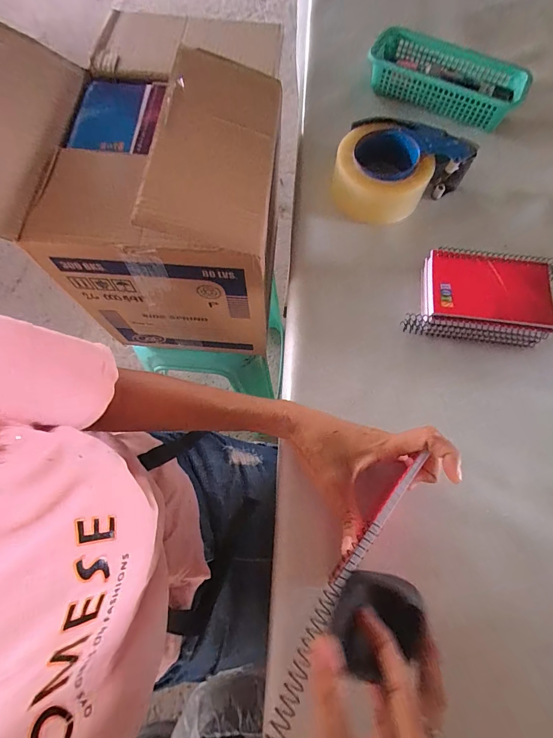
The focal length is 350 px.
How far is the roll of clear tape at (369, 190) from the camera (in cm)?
44.9
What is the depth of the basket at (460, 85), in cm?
51.6
